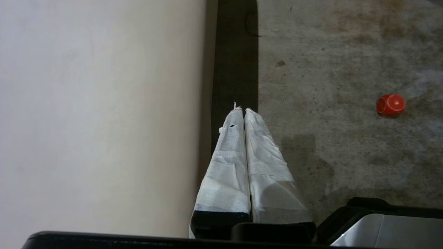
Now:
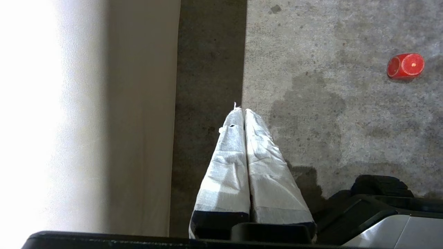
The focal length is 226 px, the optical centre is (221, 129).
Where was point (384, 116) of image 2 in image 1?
[381, 146]
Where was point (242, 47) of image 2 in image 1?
[256, 92]
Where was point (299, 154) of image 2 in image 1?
[311, 182]
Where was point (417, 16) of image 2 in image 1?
[392, 67]
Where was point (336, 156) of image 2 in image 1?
[345, 183]
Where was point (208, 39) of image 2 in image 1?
[228, 86]
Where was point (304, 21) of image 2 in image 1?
[304, 72]
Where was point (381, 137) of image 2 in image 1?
[382, 164]
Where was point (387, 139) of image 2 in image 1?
[387, 167]
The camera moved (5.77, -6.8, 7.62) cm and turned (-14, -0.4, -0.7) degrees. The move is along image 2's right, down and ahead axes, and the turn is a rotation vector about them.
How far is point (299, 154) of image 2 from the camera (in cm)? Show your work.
Match in image 1: (311, 182)
Lens distortion: small
Without the rotation = (311, 182) rotated by (14, 0.4, 0.7) degrees = (310, 127)
Shift in y = 127 - 154 = -27 px
Pixels from centre = 127 - 129 = -2 px
Depth = (focal length * move down - pixels from centre * move ahead) / shift = (226 * (-6.8) - (-2) * 7.62) / (-27) = (-1536.8 - (-15.24)) / (-27) = -1521.56 / (-27) = 56.4 cm
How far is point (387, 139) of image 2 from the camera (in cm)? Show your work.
Match in image 1: (387, 167)
Lens distortion: small
Without the rotation = (387, 167) rotated by (14, 0.4, 0.7) degrees = (387, 113)
Shift in y = 113 - 139 = -26 px
Pixels from centre = 113 - 129 = -16 px
Depth = (focal length * move down - pixels from centre * move ahead) / shift = (226 * (-6.8) - (-16) * 7.62) / (-26) = (-1536.8 - (-121.92)) / (-26) = -1414.88 / (-26) = 54.4 cm
